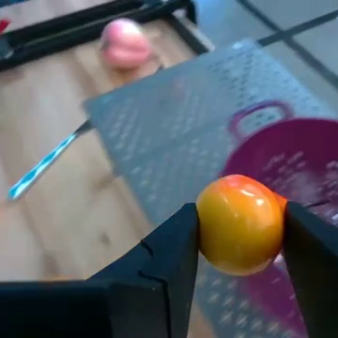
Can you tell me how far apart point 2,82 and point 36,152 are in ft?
0.546

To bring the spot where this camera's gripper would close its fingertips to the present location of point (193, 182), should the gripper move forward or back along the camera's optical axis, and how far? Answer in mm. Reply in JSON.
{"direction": "forward", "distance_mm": 167}

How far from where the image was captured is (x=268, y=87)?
0.325m

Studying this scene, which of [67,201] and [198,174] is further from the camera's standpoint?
[67,201]

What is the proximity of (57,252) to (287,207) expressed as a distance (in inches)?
13.91

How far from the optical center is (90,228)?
15.96 inches

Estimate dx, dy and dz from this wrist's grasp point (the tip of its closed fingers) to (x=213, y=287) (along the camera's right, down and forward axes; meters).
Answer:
(0.006, 0.070, 0.120)

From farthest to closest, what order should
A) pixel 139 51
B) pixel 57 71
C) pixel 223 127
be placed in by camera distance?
1. pixel 57 71
2. pixel 139 51
3. pixel 223 127

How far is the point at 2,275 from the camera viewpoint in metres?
0.385

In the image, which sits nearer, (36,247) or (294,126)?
(294,126)

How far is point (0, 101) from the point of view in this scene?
53.2 cm

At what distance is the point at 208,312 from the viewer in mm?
218

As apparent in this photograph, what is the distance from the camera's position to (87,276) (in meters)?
0.375

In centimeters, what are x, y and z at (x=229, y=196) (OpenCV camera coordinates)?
(1.9, 0.9, 9.5)

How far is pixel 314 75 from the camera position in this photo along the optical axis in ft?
5.472

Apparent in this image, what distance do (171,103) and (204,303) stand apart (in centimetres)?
19.6

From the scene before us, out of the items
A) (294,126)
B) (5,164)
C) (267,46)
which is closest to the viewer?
(294,126)

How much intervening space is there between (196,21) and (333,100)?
125.8cm

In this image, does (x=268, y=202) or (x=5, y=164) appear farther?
(x=5, y=164)

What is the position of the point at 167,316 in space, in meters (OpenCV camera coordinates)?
(0.000, 0.030, 0.063)

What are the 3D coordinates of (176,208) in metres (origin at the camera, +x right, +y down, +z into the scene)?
(0.007, 0.034, 0.262)

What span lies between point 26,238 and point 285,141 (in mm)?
335

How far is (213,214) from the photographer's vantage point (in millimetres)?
95

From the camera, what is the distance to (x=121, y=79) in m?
0.542

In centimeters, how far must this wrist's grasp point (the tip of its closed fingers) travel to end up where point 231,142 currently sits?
19.4

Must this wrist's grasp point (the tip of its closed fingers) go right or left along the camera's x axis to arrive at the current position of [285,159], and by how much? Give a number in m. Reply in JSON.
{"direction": "right", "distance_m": 0.065}

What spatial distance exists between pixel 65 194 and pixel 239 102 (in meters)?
0.262
